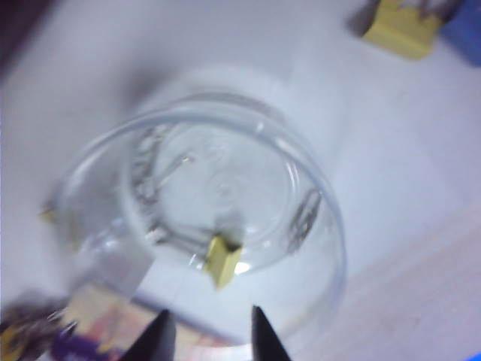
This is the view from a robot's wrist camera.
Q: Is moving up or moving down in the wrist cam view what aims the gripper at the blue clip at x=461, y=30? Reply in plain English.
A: It's up.
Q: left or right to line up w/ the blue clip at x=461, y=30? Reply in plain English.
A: Looks like right.
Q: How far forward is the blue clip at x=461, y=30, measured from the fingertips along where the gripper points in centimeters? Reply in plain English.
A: That'd be 7.5 centimetres.
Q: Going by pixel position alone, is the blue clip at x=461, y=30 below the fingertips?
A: No.
